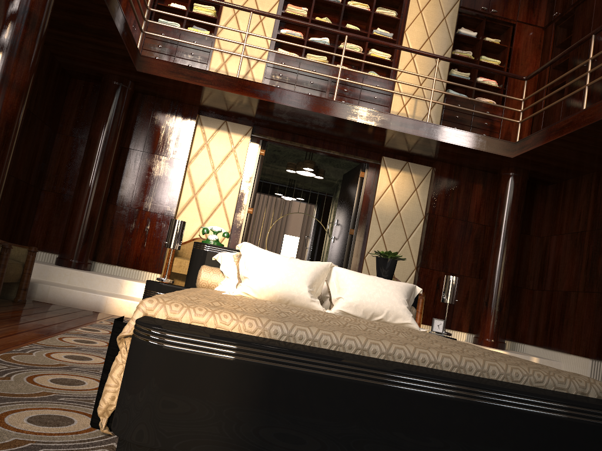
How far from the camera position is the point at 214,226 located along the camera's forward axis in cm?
349

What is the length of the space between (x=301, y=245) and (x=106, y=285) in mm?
3433

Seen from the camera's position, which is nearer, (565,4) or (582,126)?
(582,126)

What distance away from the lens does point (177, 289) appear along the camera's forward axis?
3.06 meters

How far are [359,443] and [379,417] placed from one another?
0.25 feet

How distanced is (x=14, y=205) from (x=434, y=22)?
4940 millimetres

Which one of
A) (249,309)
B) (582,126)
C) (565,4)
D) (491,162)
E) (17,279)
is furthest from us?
(565,4)

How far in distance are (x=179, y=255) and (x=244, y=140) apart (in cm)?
146

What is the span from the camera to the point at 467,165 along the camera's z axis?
5838 millimetres

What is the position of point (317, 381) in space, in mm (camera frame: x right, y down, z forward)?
(38, 372, 1237)

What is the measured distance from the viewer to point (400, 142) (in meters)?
5.51

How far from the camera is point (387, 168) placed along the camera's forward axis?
5.89m

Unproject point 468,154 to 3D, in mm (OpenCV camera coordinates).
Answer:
(1752, -746, 5442)

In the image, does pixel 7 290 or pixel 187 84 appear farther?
pixel 187 84

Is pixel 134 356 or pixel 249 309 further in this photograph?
pixel 249 309

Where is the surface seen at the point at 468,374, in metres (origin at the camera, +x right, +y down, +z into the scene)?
(0.49, 0.44, 1.53)

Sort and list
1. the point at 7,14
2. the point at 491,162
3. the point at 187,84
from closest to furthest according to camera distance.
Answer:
the point at 7,14, the point at 187,84, the point at 491,162

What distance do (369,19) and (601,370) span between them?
4.52m

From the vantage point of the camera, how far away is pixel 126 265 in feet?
17.5

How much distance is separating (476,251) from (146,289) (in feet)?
13.1

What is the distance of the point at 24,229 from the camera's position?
201 inches

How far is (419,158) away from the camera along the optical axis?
5.94 metres

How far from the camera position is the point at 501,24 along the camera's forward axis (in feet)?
21.1
